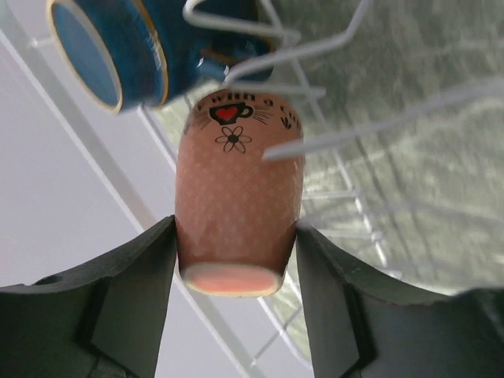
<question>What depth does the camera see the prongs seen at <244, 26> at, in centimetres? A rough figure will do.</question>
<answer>15 cm</answer>
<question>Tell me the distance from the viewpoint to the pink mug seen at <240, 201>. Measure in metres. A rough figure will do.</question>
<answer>0.12 m</answer>
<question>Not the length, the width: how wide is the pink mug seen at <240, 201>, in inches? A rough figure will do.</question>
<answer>2 in</answer>
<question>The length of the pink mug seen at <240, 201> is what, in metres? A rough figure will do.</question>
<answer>0.09 m</answer>
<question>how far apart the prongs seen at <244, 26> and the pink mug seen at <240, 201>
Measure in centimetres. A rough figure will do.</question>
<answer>9 cm</answer>
